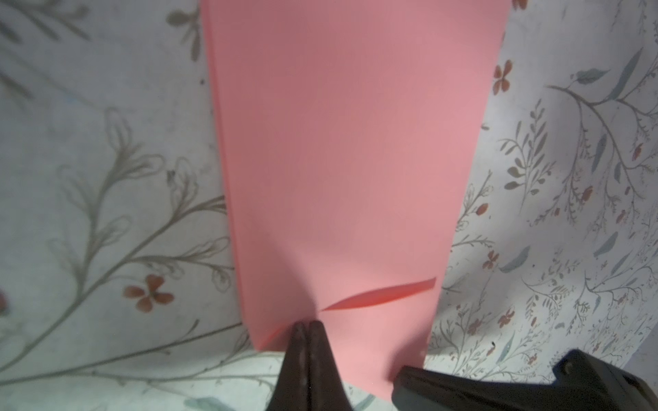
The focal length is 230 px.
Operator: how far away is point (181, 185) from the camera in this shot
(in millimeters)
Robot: Roughly 63 millimeters.
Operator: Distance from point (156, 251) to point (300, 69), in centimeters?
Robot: Roughly 6.4 centimeters.
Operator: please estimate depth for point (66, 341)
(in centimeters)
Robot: Roughly 6.5 centimeters.
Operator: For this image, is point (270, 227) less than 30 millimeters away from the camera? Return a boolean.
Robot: False
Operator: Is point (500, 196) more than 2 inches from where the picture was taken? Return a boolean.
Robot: True
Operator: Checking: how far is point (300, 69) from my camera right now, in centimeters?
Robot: Roughly 6.4 centimeters.
